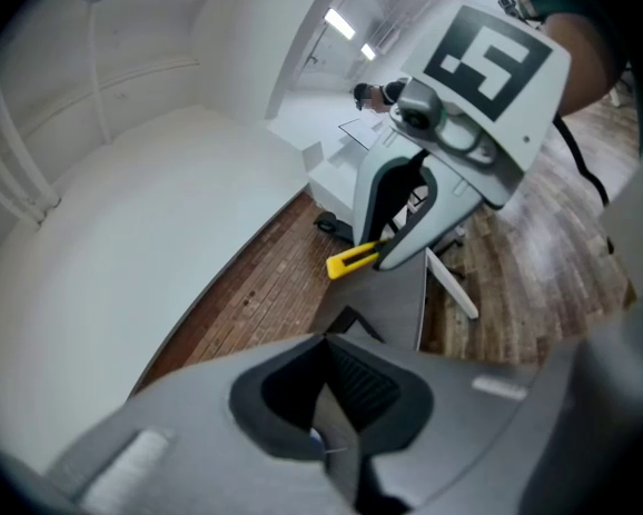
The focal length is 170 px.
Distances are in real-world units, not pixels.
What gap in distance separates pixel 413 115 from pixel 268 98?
1800mm

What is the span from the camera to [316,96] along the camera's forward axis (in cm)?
282.4

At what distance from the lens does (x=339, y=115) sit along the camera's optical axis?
277.9 centimetres

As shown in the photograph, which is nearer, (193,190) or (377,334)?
(377,334)

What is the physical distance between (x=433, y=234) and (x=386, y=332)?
55.3 cm

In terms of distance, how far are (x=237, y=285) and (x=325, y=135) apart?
2.33 meters

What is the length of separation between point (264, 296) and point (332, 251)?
72.5 centimetres

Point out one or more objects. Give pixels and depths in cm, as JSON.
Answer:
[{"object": "knife", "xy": [353, 260], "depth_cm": 12.9}]

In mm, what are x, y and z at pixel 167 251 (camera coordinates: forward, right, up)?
(777, -908, 26)

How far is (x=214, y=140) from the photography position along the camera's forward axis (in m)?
1.21

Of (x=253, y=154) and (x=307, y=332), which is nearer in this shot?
(x=307, y=332)

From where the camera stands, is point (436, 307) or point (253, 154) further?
point (253, 154)

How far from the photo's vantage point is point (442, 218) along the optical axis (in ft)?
0.33

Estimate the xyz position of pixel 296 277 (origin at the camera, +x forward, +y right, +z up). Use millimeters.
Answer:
(1270, -190, -154)

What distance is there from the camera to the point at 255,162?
1327 mm

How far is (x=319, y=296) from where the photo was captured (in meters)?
1.30

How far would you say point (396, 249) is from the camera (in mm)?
128

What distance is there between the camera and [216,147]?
47.20 inches
